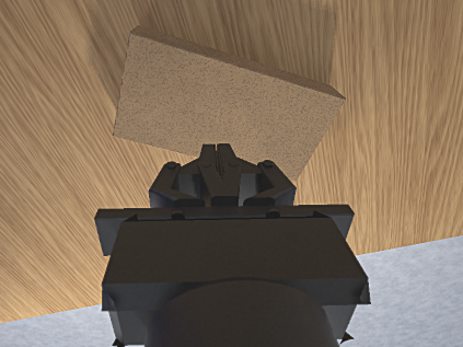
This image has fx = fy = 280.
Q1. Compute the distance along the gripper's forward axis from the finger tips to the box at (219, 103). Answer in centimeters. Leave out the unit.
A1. 5.3

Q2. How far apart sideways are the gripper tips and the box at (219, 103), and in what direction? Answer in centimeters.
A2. right by 0.6

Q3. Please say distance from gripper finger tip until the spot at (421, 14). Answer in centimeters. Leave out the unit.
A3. 17.7

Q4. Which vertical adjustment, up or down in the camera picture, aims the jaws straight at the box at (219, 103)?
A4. up

